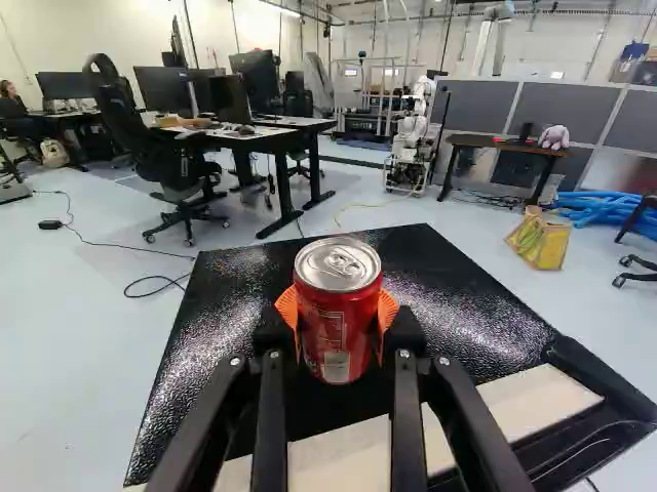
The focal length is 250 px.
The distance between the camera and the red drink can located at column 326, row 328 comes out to 0.16 meters.
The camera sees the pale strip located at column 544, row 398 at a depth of 0.24 meters.
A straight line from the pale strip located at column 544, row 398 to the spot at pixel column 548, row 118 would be 3.36 meters long.
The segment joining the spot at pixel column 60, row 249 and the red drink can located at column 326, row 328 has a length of 2.73 meters.
